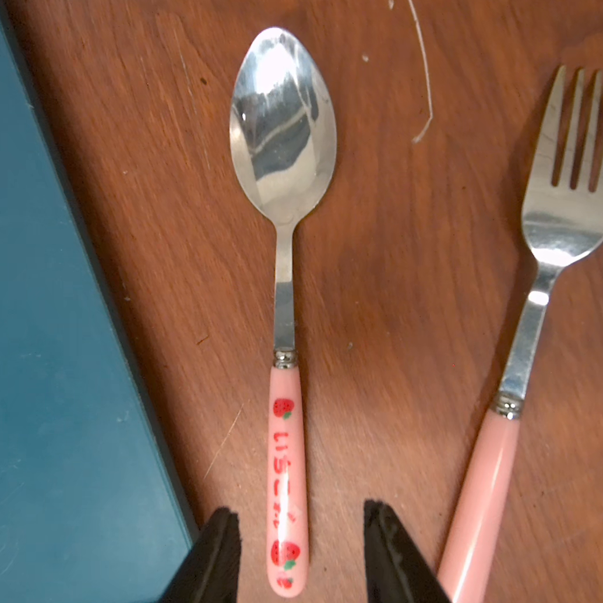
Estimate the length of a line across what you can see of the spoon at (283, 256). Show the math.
Actual span: about 17.3 cm
Endpoints: (283, 29), (283, 596)
Apparent span = 596 - 29 = 567 px
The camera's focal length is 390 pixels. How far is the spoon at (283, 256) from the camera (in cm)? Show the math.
Depth = focal length * actual span / apparent span = 390 * 17.3 / 567 = 11.9 cm
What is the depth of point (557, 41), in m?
0.115
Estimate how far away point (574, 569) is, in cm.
13.0
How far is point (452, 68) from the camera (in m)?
0.121
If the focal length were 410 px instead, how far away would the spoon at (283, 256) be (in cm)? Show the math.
Depth = focal length * actual span / apparent span = 410 * 17.3 / 567 = 12.5 cm
